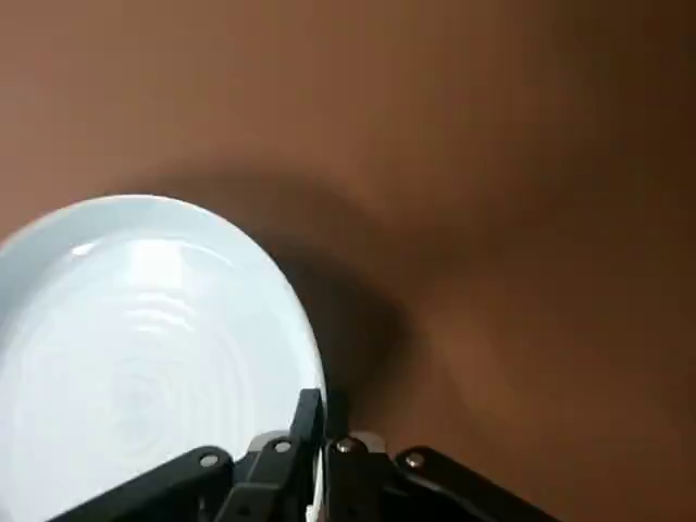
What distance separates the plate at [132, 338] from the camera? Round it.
7in
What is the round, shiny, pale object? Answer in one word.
Plate
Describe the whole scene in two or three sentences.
A black two-fingered gripper is closed around the rim of a glossy white plate, which is cut off by the left side of the photo. Behind it is a plain brown surface, with a dark shadow beside the plate. The right side of the photo is mostly empty and gets darker toward the top corner.
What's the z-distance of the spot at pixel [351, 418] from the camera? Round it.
8in
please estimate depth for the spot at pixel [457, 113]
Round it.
9in
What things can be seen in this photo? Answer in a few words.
A white plate, a black gripper and a brown surface.
